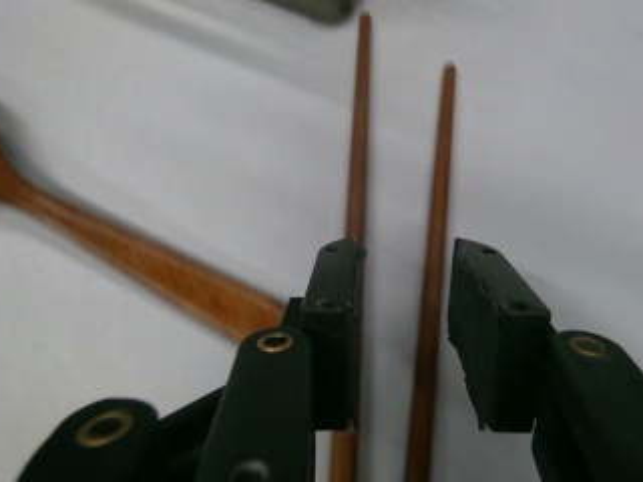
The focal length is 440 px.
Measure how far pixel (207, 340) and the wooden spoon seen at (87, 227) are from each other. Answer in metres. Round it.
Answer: 0.05 m
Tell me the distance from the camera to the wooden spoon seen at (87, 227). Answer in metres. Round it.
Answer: 0.14 m
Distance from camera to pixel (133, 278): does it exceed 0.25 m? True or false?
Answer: false
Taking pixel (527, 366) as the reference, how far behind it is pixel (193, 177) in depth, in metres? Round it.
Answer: 0.08 m
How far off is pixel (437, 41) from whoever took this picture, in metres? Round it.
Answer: 0.16 m
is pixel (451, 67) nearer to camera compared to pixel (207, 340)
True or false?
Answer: false
